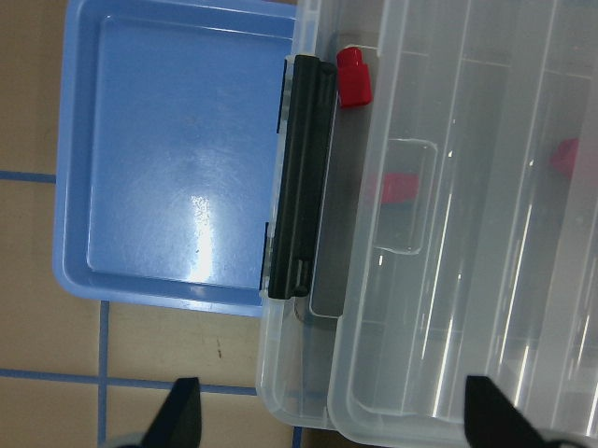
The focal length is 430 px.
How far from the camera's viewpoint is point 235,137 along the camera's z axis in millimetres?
480

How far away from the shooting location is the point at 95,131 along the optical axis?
1.566 feet

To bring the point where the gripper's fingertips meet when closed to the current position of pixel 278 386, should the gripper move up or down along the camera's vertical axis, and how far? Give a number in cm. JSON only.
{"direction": "down", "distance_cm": 6.8}

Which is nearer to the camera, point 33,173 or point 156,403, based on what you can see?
point 33,173

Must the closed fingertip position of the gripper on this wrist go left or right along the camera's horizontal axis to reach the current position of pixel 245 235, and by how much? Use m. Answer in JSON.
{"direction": "left", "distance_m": 0.078}

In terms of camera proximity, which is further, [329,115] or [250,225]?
[250,225]

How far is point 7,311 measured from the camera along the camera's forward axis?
504 millimetres

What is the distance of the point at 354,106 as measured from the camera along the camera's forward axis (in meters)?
0.47

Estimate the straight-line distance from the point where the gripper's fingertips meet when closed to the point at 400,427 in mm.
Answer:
218

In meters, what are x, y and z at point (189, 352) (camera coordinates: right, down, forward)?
(-0.134, 0.152, 0.511)

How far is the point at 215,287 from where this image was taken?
0.50 meters

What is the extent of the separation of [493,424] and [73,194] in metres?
0.47

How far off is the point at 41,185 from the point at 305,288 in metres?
0.35

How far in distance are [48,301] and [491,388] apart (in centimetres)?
51.4

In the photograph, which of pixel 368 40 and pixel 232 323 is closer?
pixel 368 40

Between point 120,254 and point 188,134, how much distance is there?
0.517 ft

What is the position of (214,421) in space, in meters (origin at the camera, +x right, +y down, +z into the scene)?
(-0.107, 0.239, 0.521)

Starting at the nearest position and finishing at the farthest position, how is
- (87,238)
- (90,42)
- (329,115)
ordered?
(329,115) < (90,42) < (87,238)

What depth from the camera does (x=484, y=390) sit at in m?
0.13

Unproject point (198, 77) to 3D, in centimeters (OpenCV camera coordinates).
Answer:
(-11.4, -15.9, 47.2)

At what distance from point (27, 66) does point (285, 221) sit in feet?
1.21

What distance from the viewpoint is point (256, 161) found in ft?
1.59

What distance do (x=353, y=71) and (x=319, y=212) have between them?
0.19 meters

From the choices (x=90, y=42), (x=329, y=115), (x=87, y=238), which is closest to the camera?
(x=329, y=115)

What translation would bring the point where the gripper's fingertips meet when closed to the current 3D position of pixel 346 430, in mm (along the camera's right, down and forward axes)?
(22, 102, 174)

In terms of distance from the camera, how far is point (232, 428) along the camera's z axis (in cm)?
52.2

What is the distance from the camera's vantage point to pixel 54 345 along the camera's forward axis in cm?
50.9
